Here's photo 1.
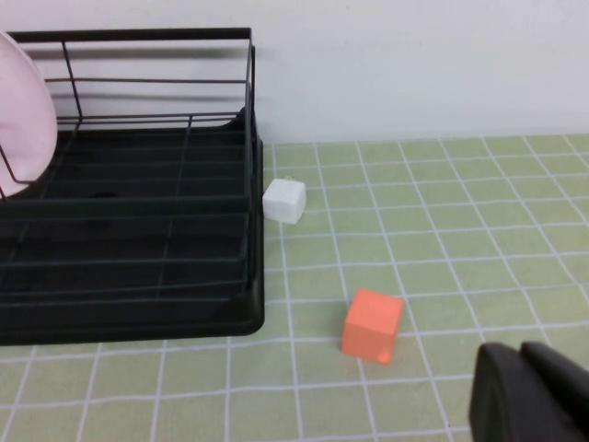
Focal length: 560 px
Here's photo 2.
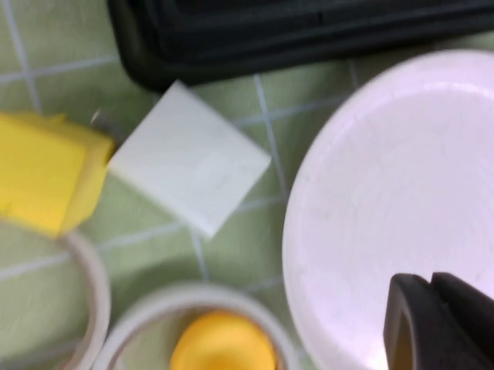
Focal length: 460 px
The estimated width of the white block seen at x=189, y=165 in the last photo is 59 mm.
